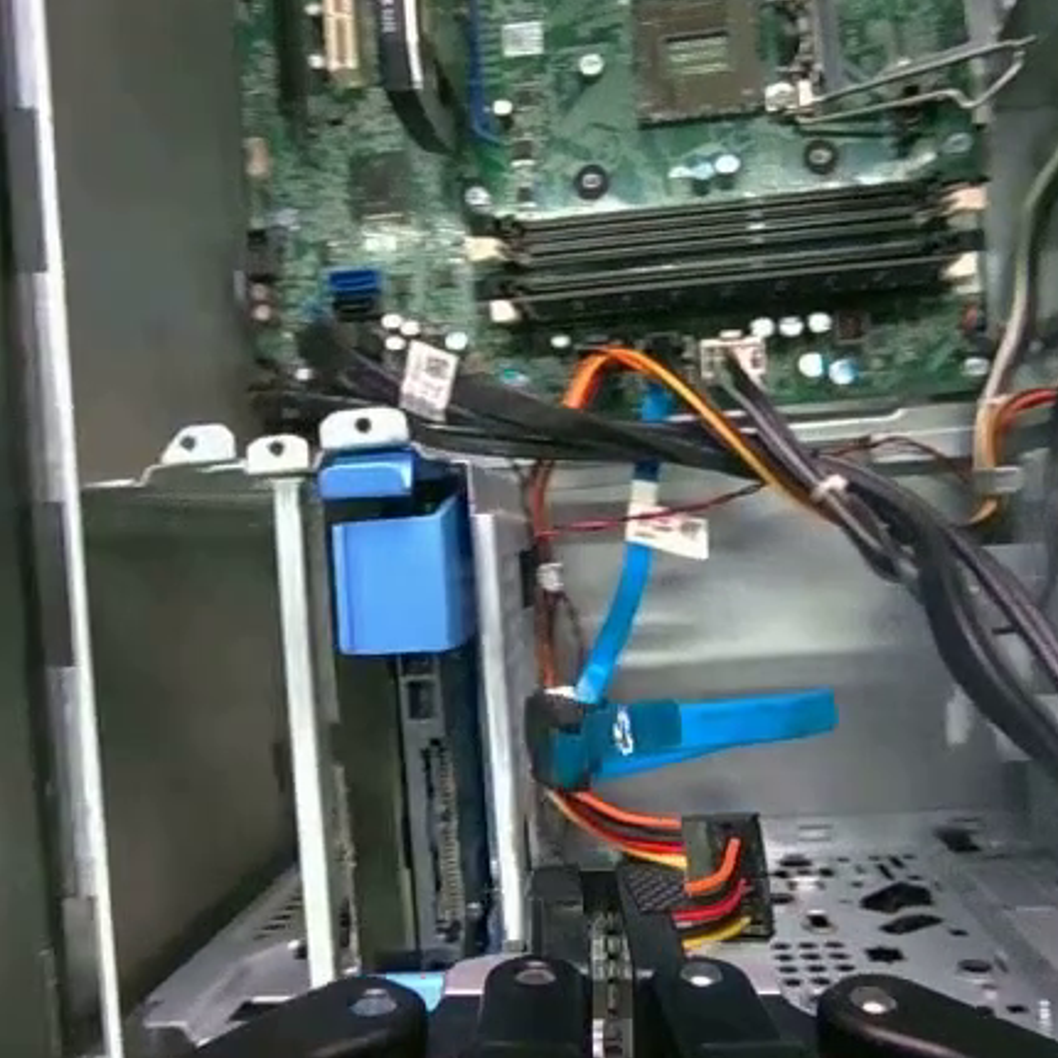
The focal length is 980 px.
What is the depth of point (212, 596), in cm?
29.7
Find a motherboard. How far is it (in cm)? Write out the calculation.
Position in the image: (530, 151)
Edges: (247, 171), (982, 171)
Span in the image = 982 - 247 = 735 px
Physical span ≈ 24.5 cm
Depth = focal length · physical span / span in the image = 980 · 24.5 / 735 = 32.7 cm
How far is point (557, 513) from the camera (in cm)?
33.0
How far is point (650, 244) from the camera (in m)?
0.314
